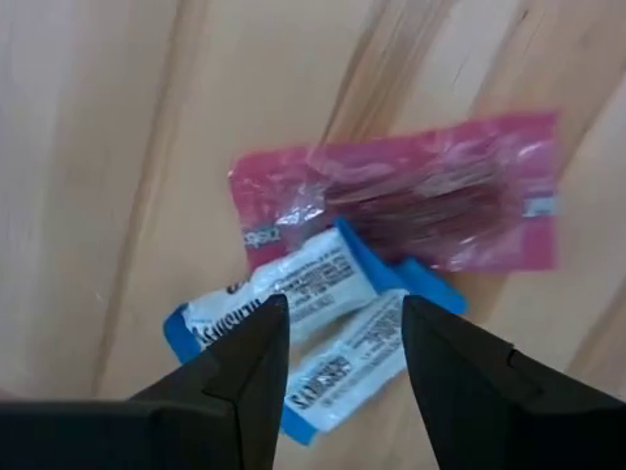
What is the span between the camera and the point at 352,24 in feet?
0.441

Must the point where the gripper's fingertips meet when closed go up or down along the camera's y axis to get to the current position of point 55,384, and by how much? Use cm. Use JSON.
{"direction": "down", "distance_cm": 4.4}

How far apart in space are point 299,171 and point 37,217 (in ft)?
0.319

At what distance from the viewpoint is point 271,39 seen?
0.443ft

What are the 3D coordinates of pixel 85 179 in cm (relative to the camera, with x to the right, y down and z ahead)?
(-8.1, -2.0, 14.8)

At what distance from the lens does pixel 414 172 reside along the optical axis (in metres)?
0.150

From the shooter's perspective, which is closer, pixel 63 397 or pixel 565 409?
pixel 565 409

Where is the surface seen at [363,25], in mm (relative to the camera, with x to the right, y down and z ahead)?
(16, -67, 135)

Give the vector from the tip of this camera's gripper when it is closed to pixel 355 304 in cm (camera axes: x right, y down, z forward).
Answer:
(0.6, 0.5, 4.5)

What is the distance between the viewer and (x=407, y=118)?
14.5 centimetres

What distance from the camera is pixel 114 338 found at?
17.1cm

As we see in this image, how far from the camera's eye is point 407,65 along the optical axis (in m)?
0.139

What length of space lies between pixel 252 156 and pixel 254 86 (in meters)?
0.023

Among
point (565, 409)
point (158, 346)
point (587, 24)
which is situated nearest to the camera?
point (565, 409)

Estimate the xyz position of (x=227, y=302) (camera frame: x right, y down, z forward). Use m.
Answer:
(-0.032, 0.025, 0.158)

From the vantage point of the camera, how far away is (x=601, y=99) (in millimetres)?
145

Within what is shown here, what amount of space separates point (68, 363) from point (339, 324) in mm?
115

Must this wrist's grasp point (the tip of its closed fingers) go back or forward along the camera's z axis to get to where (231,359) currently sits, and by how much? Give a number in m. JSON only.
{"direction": "back", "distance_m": 0.040}

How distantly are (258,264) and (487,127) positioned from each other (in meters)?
0.095

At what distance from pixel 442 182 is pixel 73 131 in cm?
13.0

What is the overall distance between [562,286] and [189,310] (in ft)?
0.487

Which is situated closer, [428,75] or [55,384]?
[428,75]

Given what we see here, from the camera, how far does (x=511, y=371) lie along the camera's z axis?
6.6 centimetres

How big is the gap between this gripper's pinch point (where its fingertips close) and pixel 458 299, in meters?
0.065

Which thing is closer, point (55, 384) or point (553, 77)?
point (553, 77)

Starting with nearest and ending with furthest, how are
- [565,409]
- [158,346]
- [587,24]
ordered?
1. [565,409]
2. [587,24]
3. [158,346]

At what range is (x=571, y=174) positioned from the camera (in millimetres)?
154
